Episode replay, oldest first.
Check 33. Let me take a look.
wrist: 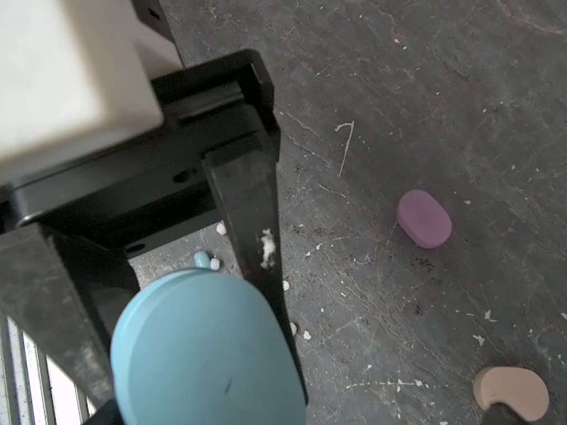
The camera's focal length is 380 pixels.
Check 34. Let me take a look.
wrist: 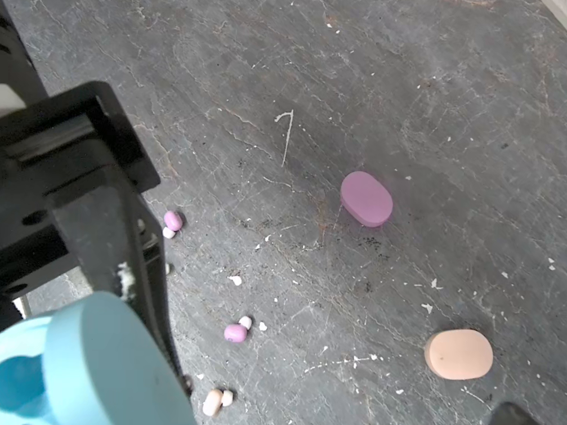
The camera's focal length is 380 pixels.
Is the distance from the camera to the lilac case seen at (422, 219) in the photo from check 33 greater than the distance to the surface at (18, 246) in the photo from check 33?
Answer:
Yes.
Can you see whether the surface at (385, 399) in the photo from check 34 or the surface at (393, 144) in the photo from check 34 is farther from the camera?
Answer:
The surface at (393, 144) in the photo from check 34.
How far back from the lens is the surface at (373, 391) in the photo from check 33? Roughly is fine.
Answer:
About 352 millimeters.
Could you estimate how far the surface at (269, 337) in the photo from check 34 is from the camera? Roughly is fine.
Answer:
About 378 millimeters.
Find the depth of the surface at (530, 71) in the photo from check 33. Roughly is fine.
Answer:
About 440 millimeters.
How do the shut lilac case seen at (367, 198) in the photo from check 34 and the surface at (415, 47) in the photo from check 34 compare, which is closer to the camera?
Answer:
The shut lilac case seen at (367, 198) in the photo from check 34.
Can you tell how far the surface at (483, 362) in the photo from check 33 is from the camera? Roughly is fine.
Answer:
About 351 millimeters.
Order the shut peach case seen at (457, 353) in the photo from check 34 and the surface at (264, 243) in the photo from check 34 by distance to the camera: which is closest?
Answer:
The shut peach case seen at (457, 353) in the photo from check 34.
